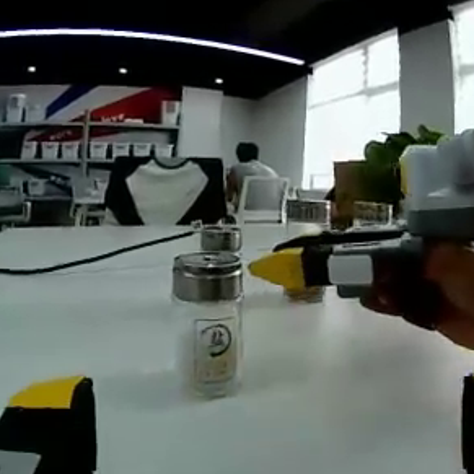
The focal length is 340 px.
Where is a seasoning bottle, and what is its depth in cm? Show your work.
Location: (207, 277)
Endpoints: (176, 324), (240, 324)
Size in the image = 240 - 176 = 64 px
Actual size ~ 3.9 cm
Depth = focal length * actual size / size in the image = 340 * 3.9 / 64 = 20.7 cm
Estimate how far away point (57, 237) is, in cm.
75.3
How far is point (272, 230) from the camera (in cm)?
111.1
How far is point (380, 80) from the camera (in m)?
3.279
